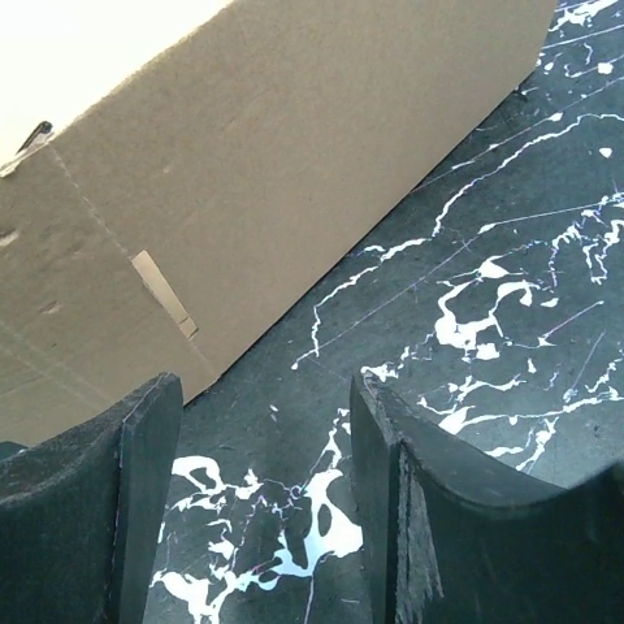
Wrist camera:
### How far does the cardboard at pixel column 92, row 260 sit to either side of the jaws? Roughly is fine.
4 centimetres left, more or less.

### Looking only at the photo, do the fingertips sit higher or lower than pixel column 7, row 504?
The fingertips are higher in the photo.

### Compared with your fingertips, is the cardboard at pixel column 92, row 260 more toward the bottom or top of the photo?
The cardboard at pixel column 92, row 260 is nearer the top of the photo than the fingertips.

